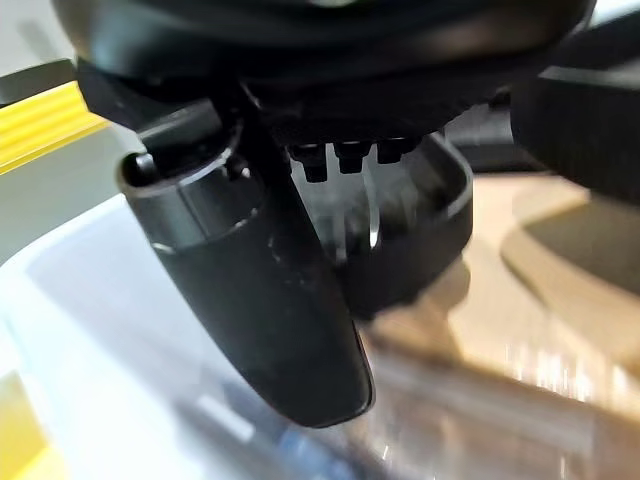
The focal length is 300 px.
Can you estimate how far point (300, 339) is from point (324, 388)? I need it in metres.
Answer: 0.019 m
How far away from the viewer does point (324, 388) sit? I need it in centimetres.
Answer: 7.9 cm
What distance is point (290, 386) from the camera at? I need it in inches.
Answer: 3.0 in
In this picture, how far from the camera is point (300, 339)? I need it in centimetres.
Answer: 7.0 cm
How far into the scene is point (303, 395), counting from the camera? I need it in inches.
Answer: 3.1 in
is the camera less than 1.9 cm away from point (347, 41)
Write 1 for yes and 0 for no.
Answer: 0
